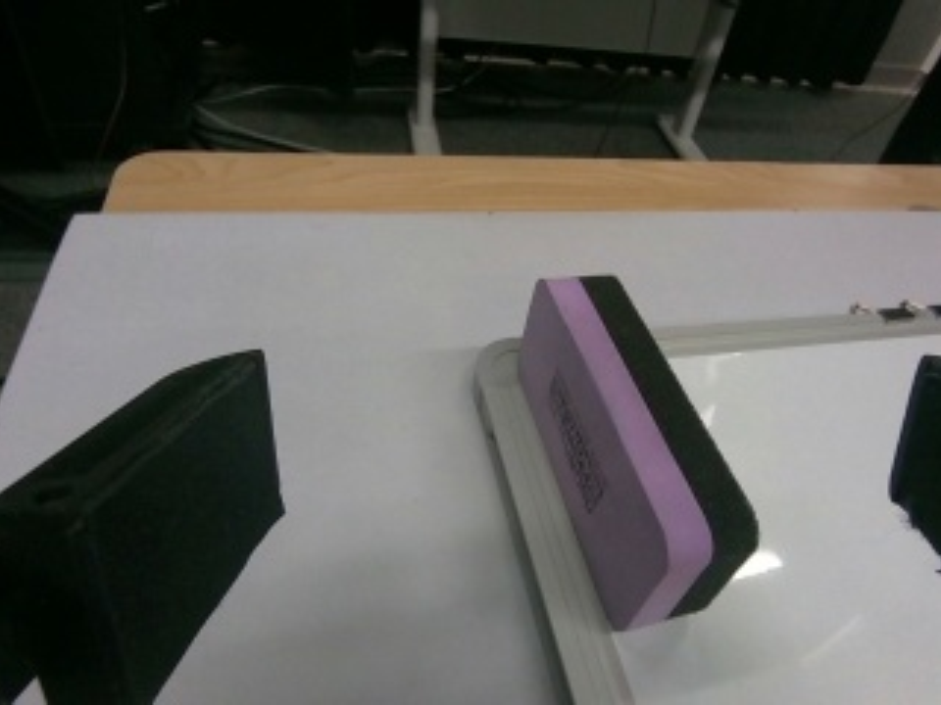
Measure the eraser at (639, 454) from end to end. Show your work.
Actual size ≈ 10.9 cm
Endpoints: (576, 280), (695, 609)
Size in the image = sqrt((695 - 576)^2 + (609 - 280)^2) = 350 px
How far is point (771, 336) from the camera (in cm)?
29.3
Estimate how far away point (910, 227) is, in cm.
40.8
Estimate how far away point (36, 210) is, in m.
1.107
